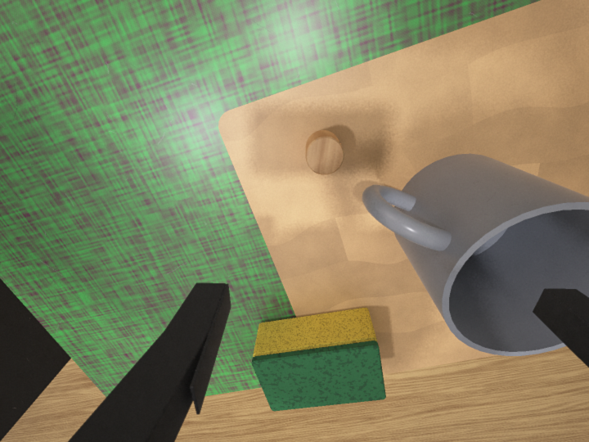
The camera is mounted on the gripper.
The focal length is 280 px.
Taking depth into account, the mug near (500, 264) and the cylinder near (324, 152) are 14.1 cm apart.
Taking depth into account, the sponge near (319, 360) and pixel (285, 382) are 3.7 cm apart.
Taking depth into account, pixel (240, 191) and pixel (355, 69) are 10.5 cm apart.
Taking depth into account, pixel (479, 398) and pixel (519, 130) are 161.6 cm apart.
